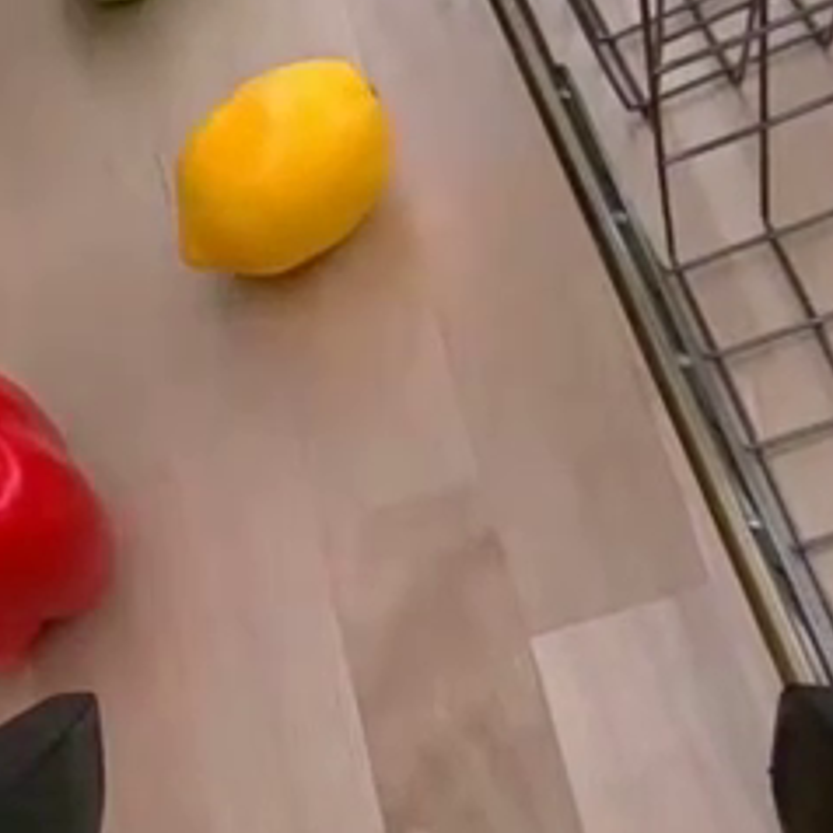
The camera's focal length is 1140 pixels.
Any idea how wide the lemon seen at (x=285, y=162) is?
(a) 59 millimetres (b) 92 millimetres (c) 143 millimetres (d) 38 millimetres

(a) 59 millimetres

